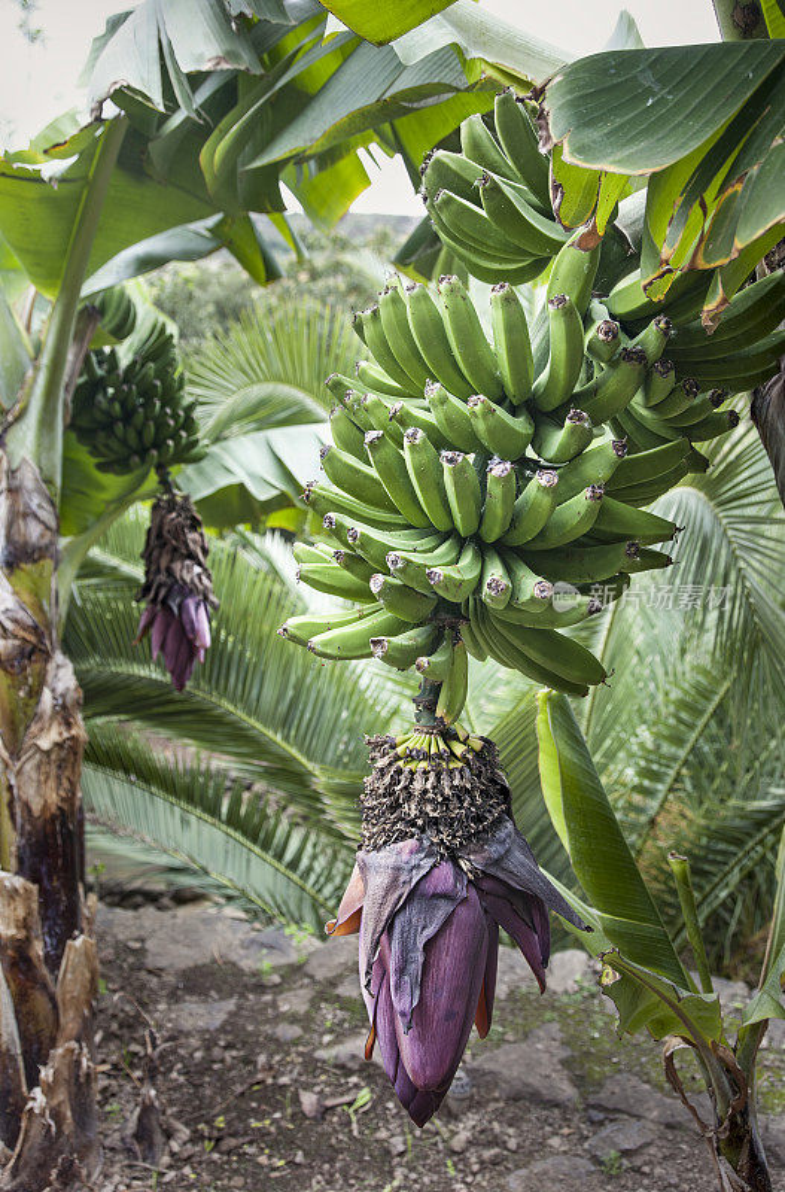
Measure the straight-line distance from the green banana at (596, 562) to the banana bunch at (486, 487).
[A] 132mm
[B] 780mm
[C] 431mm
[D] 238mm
[A] 132mm
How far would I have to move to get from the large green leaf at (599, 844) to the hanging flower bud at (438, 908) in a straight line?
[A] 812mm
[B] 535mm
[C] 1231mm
[B] 535mm
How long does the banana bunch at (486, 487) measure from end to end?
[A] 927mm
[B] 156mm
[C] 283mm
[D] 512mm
[D] 512mm
